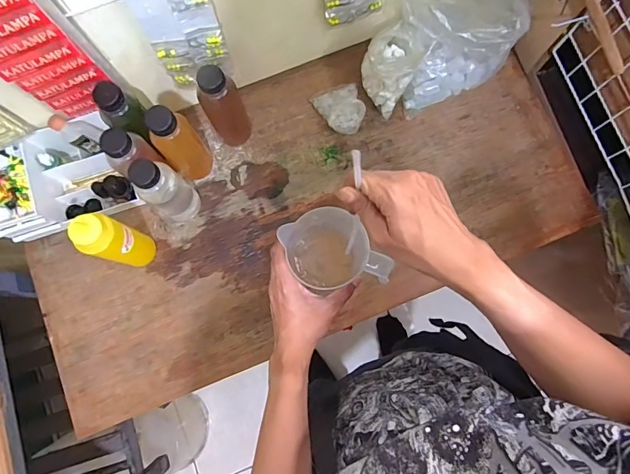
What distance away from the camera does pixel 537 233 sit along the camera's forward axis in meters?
0.750

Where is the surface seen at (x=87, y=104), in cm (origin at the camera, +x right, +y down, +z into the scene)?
(-36.2, -21.0, 65.7)

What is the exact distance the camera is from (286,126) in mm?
789

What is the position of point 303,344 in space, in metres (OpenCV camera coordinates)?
(-0.014, 0.129, 0.497)

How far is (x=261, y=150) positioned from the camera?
780mm

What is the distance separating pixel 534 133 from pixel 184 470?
138.1 cm

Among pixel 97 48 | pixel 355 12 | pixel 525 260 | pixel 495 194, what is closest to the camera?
pixel 97 48

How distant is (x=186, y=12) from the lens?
52.8 cm

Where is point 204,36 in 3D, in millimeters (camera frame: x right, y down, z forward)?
(-159, -287, 594)

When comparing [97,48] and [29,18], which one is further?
[97,48]

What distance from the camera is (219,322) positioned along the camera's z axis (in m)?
0.726

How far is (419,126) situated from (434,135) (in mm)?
32

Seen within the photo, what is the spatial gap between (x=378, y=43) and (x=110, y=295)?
0.649 m

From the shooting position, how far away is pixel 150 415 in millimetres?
1198

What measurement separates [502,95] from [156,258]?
2.363ft

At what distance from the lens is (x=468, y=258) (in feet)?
1.217

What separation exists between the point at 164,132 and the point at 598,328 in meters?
0.923

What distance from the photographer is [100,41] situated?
582 mm

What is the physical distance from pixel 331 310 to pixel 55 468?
0.943 m

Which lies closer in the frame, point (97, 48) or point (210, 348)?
point (97, 48)

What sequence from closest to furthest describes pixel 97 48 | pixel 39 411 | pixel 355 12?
pixel 97 48 → pixel 355 12 → pixel 39 411

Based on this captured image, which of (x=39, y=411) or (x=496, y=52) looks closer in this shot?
(x=496, y=52)

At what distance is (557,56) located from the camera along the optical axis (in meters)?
0.807
